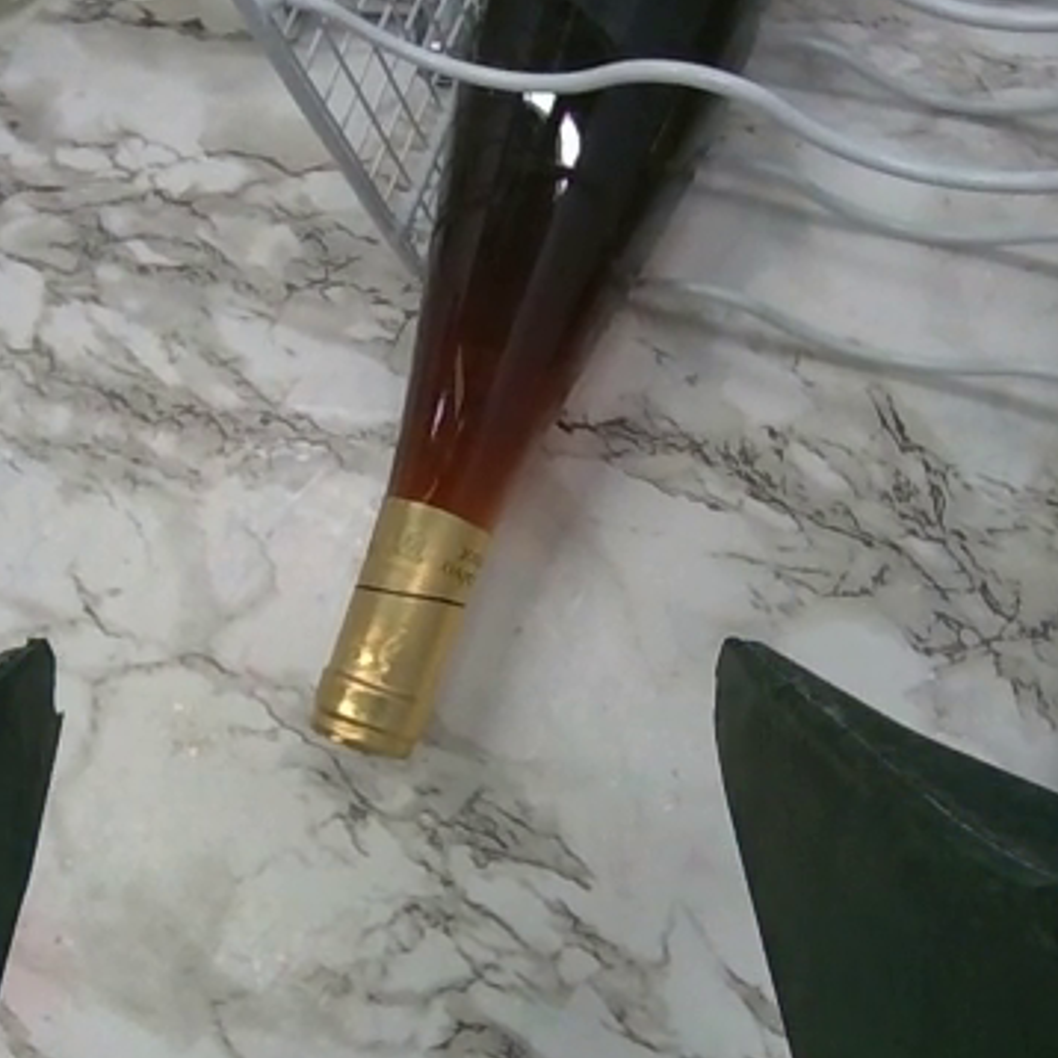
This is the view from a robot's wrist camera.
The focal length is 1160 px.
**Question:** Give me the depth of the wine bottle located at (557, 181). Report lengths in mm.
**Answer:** Looks like 286 mm.

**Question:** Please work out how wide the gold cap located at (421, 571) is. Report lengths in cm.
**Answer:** Best guess: 2.8 cm.

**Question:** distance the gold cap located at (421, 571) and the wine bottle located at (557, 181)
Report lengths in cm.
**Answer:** It comes to 10.2 cm.

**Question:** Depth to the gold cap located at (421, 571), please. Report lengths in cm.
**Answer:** Estimated at 28.8 cm.

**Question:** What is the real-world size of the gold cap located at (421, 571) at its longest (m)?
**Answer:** I'd say 0.062 m.

